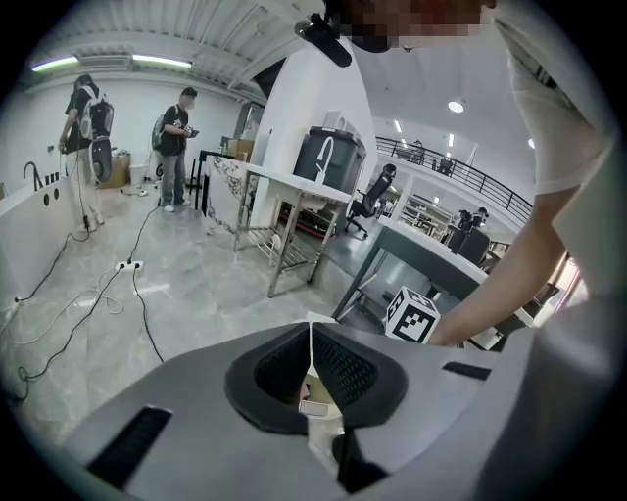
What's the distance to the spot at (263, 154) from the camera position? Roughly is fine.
185cm
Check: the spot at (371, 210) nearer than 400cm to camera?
Yes
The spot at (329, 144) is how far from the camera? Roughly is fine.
118cm
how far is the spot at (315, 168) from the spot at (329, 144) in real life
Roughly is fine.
26cm
